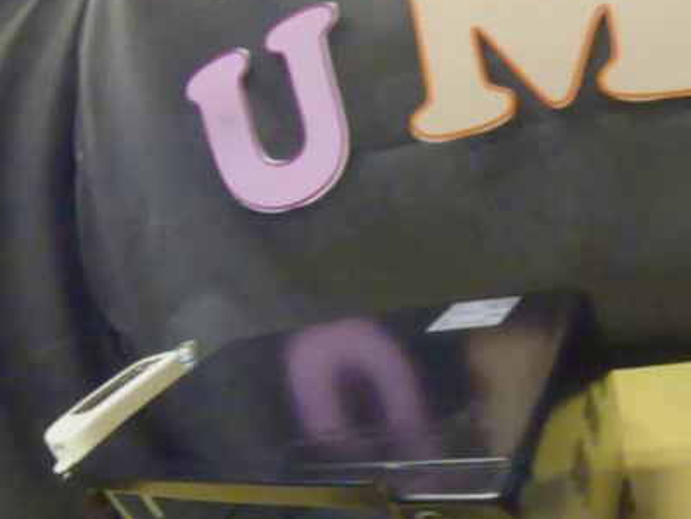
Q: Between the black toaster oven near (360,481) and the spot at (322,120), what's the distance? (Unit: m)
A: 0.618 m
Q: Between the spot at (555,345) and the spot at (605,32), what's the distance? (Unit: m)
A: 0.442 m
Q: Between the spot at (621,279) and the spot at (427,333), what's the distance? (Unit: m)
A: 0.352 m
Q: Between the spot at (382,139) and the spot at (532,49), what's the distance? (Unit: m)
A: 0.214 m
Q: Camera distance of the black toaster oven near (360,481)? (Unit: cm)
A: 20.2 cm
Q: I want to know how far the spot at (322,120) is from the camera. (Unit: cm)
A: 74.1 cm
